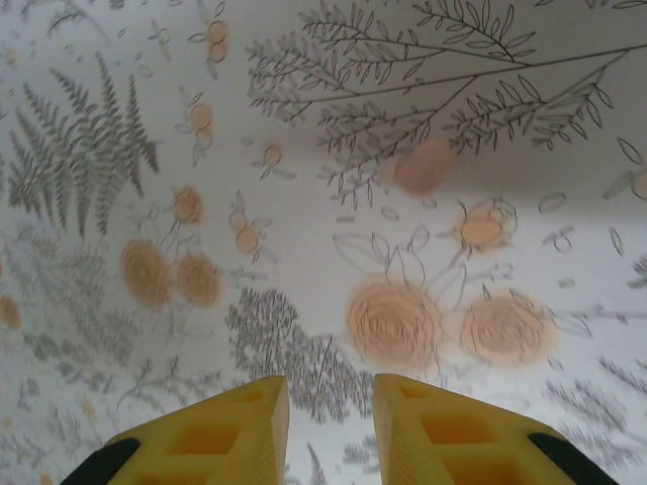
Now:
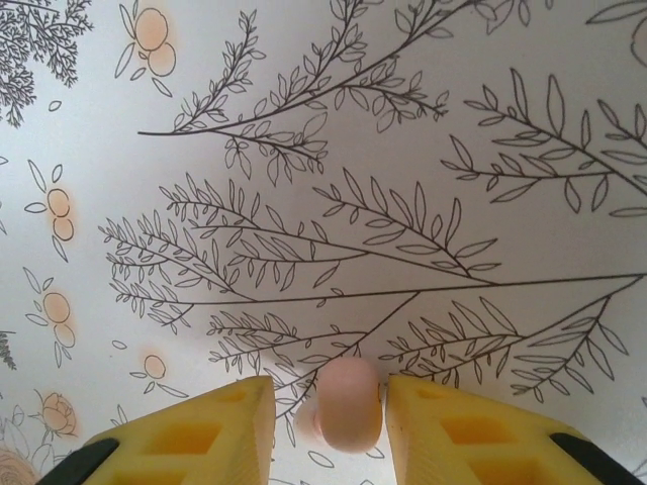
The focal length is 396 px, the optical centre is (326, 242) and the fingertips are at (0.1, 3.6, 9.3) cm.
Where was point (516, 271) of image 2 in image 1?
[545, 54]
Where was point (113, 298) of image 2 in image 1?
[248, 104]
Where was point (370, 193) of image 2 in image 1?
[452, 6]
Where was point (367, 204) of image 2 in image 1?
[449, 14]
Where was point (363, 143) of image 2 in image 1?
out of view
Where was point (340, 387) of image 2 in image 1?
[411, 157]
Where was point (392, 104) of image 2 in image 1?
out of view
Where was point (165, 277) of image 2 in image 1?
[292, 83]
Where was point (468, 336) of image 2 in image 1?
[507, 106]
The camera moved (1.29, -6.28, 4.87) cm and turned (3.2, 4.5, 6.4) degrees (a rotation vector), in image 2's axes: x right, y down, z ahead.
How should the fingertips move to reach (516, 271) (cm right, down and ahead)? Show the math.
Match in image 1: (545, 54)
Lens distortion: small
Corrected for the turn = (545, 54) rotated by (-3.2, -4.5, -6.4) degrees = (482, 67)
Parallax in y = 67 - 271 = -204 px
Pixels from centre = 67 - 242 = -175 px
Depth = (focal length · move down - pixels from centre · move ahead) / parallax = (396 · (-6.28) - (-175) · 4.87) / (-204) = (-2486.88 - (-852.25)) / (-204) = -1634.63 / (-204) = 8.0 cm
Right of the camera = (x - centre x) · depth / focal length = (516 - 326) · 8.0 / 396 = 3.8 cm
Down from the camera = (y - centre y) · depth / focal length = (271 - 242) · 8.0 / 396 = 0.6 cm
From the fingertips = (right, down, depth) - fingertips = (3.8, 0.6, 8.0) - (0.1, 3.6, 9.3) = (3.7, -3.0, -1.3) cm
Is that point where the fingertips would close? no
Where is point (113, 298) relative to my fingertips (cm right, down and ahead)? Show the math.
Match in image 1: (248, 104)
Lens distortion: small
Corrected for the turn = (248, 104) rotated by (-3.2, -4.5, -6.4) degrees = (203, 137)
Parallax in y = 137 - 298 = -161 px
Pixels from centre = 137 - 242 = -105 px
Depth = (focal length · move down - pixels from centre · move ahead) / parallax = (396 · (-6.28) - (-105) · 4.87) / (-161) = (-2486.88 - (-511.35)) / (-161) = -1975.53 / (-161) = 12.3 cm
Right of the camera = (x - centre x) · depth / focal length = (113 - 326) · 12.3 / 396 = -6.6 cm
Down from the camera = (y - centre y) · depth / focal length = (298 - 242) · 12.3 / 396 = 1.7 cm
From the fingertips = (right, down, depth) - fingertips = (-6.6, 1.7, 12.3) - (0.1, 3.6, 9.3) = (-6.7, -1.9, 3.0) cm
Is that point where the fingertips would close? no
